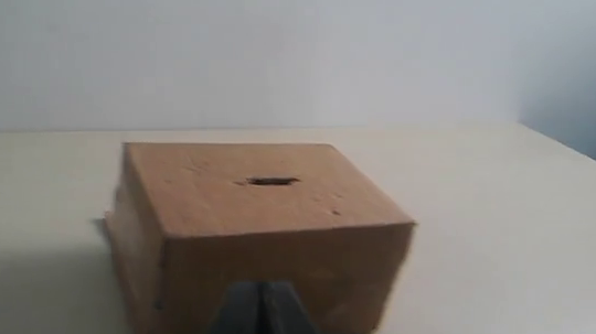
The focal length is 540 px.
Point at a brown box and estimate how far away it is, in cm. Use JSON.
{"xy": [209, 216], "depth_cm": 35.4}
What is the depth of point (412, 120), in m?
0.915
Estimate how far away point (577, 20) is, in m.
0.955
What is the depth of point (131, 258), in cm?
39.2
